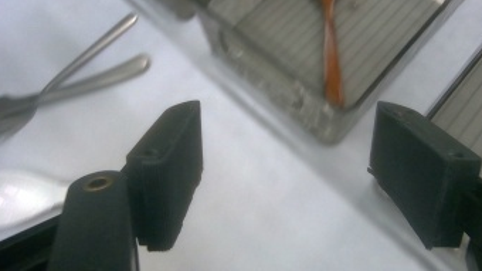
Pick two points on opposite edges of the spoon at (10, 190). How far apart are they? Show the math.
Physical span ~ 4.5 cm
Edge pixels: (5, 170), (20, 223)
Span in pixels = sqrt((20 - 5)**2 + (223 - 170)**2) = 55 px
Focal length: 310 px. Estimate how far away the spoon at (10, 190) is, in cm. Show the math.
Distance = focal length * physical span / span in pixels = 310 * 4.5 / 55 = 25.4 cm
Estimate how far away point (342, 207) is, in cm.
23.0
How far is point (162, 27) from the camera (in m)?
0.317
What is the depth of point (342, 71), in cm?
27.5
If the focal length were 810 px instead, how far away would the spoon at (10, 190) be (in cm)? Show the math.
Distance = focal length * physical span / span in pixels = 810 * 4.5 / 55 = 66.3 cm
